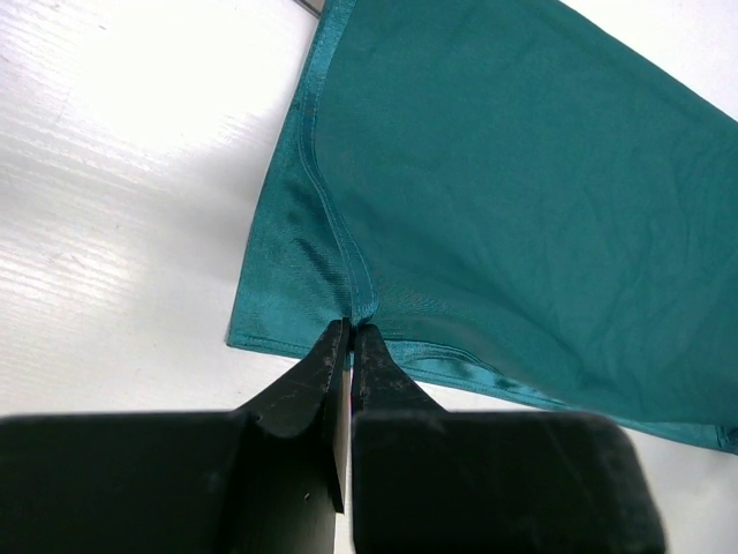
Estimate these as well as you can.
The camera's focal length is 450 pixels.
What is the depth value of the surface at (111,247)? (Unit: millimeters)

205 millimeters.

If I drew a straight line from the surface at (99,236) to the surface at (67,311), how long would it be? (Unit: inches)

1.5 inches.

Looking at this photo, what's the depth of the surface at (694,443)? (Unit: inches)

15.2 inches.

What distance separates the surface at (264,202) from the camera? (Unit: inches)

8.7 inches.

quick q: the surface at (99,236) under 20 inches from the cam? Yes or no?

Yes.

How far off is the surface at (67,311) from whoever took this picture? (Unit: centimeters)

20.6 centimeters.

